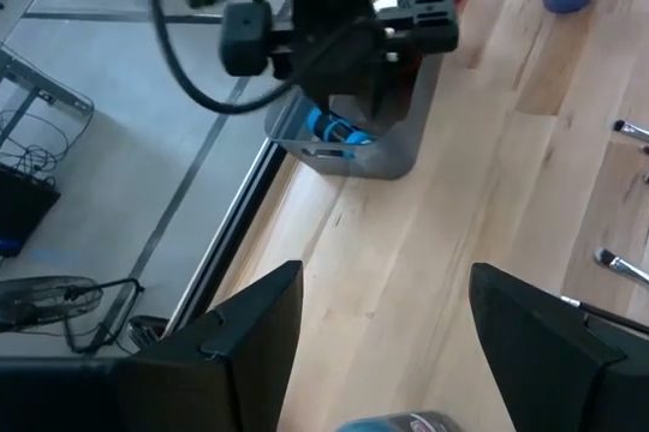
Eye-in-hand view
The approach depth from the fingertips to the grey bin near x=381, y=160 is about 26.5 centimeters.
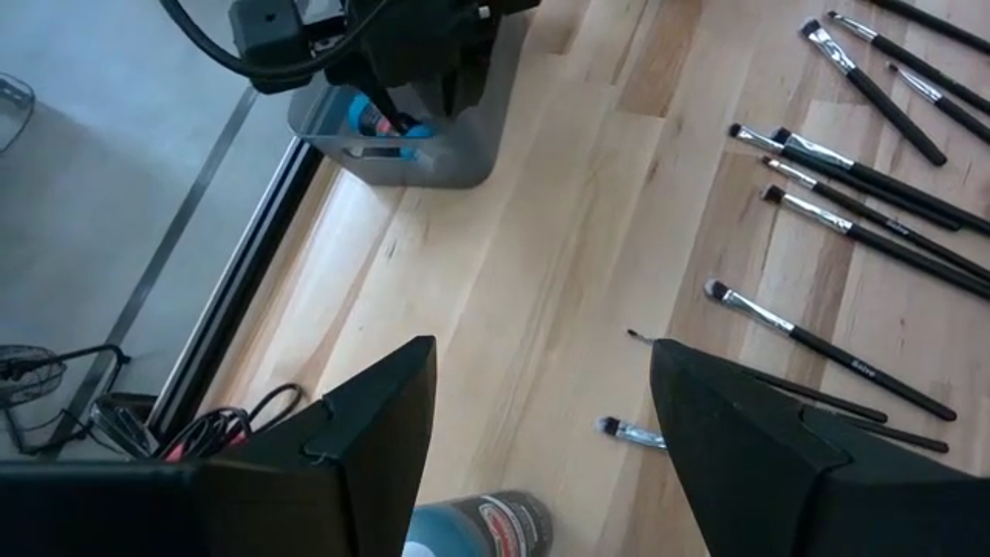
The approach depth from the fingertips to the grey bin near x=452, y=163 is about 26.5 centimeters.
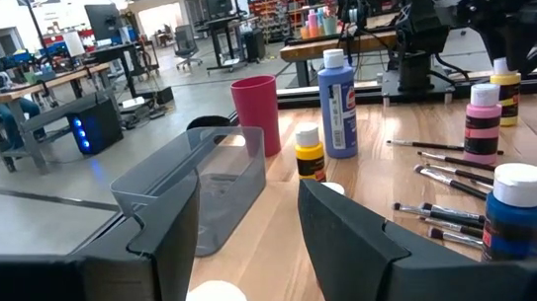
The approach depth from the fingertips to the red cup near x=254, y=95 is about 41.1 centimeters.
